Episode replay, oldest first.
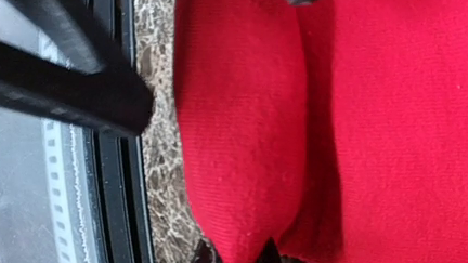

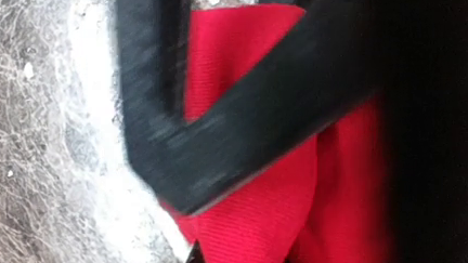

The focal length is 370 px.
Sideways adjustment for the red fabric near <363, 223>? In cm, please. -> 3.4 centimetres right, approximately.
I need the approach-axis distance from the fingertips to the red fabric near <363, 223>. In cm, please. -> 1.3 centimetres or so.
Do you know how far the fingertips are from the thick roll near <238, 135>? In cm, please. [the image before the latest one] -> roughly 2.8 centimetres
